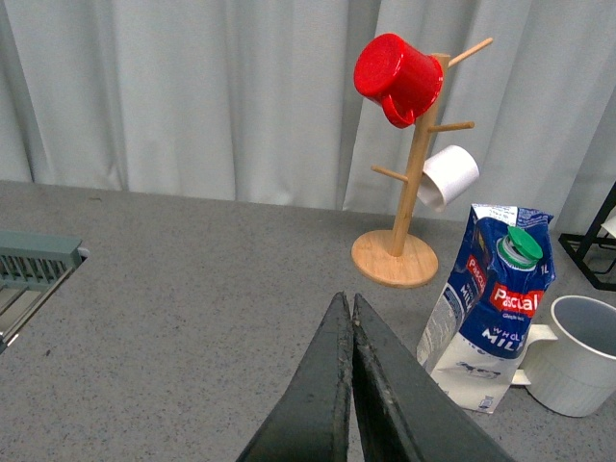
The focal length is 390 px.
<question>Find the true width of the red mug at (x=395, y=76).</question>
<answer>Approx. 9.1 centimeters.</answer>
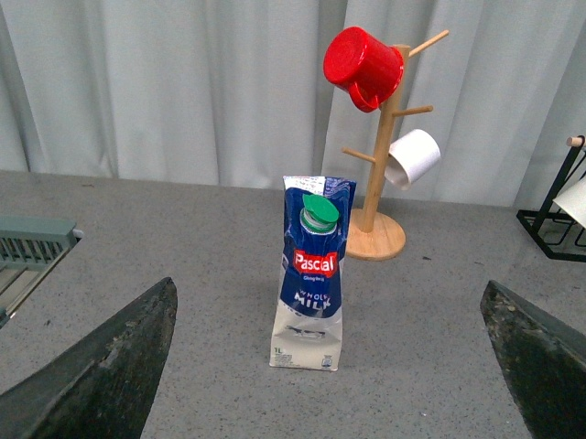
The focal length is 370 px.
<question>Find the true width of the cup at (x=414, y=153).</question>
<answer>Approx. 6.2 centimeters.</answer>
